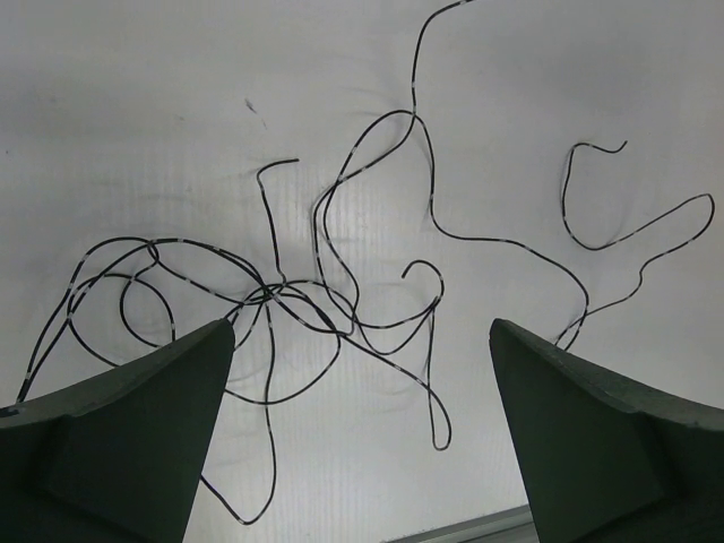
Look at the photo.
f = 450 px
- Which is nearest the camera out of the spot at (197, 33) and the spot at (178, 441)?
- The spot at (178, 441), by the look of it.
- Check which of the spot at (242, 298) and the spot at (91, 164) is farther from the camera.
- The spot at (242, 298) is the more distant one.
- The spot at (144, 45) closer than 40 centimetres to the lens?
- yes
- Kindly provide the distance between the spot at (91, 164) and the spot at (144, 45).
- Best guess: 6.0 centimetres.
